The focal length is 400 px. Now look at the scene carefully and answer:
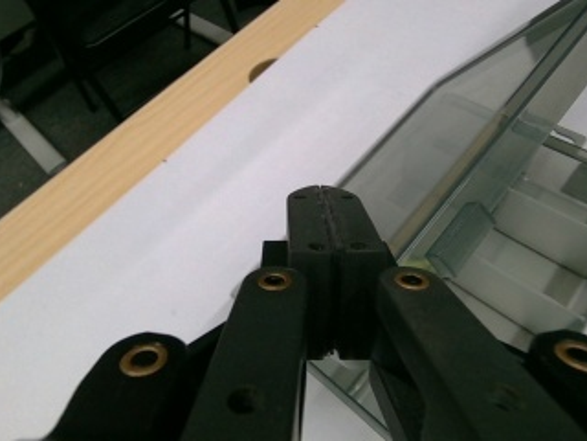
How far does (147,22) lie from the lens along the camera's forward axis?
3.162 ft

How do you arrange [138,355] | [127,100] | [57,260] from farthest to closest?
[127,100] > [57,260] > [138,355]

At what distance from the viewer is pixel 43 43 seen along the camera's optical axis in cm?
169.4

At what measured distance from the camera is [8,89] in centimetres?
155.1

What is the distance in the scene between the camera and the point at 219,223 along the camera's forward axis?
0.292m

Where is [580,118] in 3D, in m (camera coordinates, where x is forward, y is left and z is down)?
(0.293, -0.213, -0.076)

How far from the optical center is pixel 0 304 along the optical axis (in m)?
0.283

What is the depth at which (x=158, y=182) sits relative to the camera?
1.053ft

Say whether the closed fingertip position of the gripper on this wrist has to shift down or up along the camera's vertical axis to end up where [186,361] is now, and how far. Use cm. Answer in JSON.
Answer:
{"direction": "down", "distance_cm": 2.0}

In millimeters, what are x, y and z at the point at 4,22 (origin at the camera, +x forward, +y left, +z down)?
(1254, 917, -626)

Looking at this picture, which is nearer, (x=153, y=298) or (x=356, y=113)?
(x=153, y=298)

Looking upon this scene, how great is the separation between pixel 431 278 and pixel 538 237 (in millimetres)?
200

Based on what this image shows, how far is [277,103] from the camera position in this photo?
0.346 m

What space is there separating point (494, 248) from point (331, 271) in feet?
0.669

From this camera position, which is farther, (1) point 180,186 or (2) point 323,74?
(2) point 323,74

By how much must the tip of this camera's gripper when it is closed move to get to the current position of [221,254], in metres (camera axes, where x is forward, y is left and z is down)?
(0.166, 0.060, 0.022)

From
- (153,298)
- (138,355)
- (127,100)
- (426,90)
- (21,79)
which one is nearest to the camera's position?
(138,355)

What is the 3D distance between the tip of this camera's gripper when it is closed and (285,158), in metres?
0.209

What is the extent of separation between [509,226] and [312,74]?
21.1cm

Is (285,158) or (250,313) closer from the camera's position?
(250,313)

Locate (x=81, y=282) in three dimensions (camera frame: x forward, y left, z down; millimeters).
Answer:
(283, 151, 44)

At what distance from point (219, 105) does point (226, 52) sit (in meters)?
0.083

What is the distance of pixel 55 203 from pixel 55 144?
1.191 meters

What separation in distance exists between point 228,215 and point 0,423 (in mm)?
188

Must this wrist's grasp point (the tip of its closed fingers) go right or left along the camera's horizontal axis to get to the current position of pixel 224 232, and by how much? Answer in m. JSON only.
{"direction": "left", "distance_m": 0.059}

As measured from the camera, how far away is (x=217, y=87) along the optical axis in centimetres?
40.7

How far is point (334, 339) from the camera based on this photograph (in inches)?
3.47
